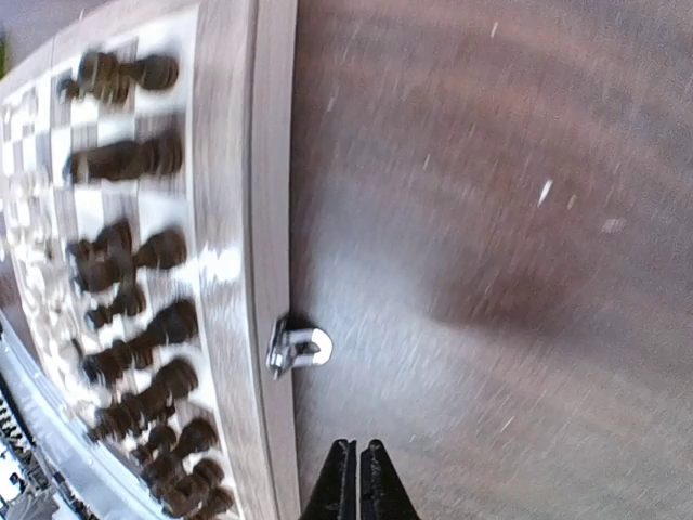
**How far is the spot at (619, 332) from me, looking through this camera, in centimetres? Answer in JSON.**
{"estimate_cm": 10}

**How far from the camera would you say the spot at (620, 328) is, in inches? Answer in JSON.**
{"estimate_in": 4}

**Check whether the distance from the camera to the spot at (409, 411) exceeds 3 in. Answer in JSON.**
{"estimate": true}

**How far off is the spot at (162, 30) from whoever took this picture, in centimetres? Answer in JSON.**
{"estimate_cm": 10}

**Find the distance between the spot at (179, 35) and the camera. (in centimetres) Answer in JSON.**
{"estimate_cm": 10}

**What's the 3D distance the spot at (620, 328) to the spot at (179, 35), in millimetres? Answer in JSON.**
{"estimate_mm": 172}

